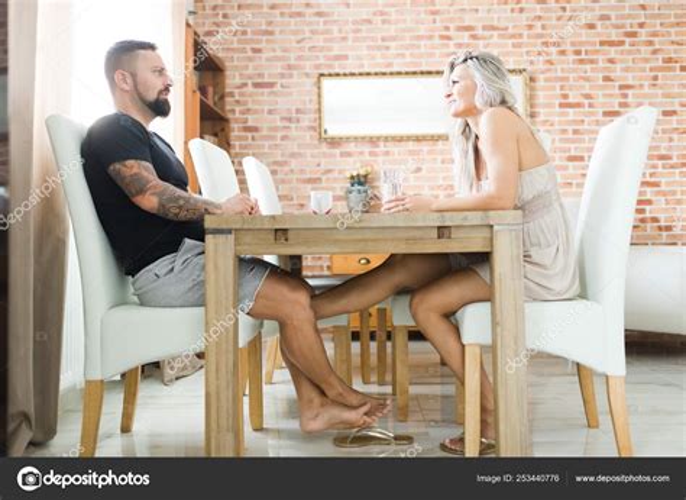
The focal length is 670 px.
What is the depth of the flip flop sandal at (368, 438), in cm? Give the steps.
Endpoints: (332, 440), (412, 436)
Actual size ≈ 22.8 cm
Size in pixels = √((412 - 332)² + (440 - 436)²) = 80 px
Depth = focal length × actual size / size in pixels = 670 × 22.8 / 80 = 190.9 cm
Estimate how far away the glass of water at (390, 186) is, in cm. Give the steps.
Endpoints: (388, 166), (387, 202)
Actual size ≈ 9.9 cm
Size in pixels = √((388 - 387)² + (202 - 166)²) = 36 px
Depth = focal length × actual size / size in pixels = 670 × 9.9 / 36 = 184.2 cm
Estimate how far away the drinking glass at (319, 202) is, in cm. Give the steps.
Endpoints: (321, 190), (321, 214)
Actual size ≈ 6.8 cm
Size in pixels = 214 - 190 = 24 px
Depth = focal length × actual size / size in pixels = 670 × 6.8 / 24 = 189.8 cm
